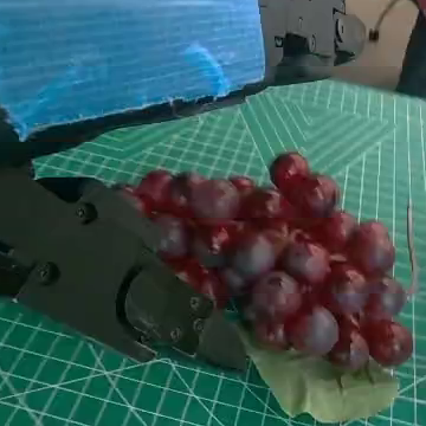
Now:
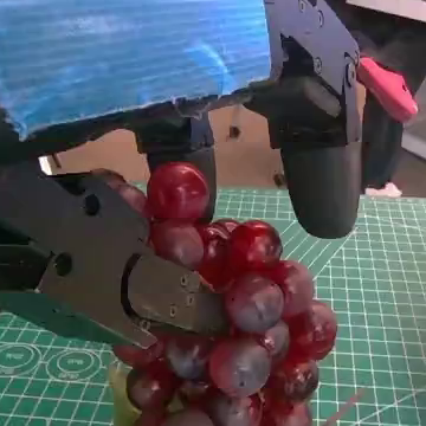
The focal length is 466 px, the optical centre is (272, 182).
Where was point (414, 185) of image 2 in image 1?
out of view
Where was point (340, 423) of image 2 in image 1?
hidden
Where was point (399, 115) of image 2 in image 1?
out of view
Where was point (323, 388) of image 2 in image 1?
hidden
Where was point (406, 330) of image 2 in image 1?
out of view
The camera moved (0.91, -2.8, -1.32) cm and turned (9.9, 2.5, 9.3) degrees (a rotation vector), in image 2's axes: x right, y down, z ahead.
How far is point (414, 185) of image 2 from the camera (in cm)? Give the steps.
Match in image 1: out of view, so can't triangulate
Estimated depth: about 188.6 cm
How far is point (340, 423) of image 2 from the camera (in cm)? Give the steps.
Match in image 1: hidden, so can't triangulate
Estimated depth: about 22.8 cm
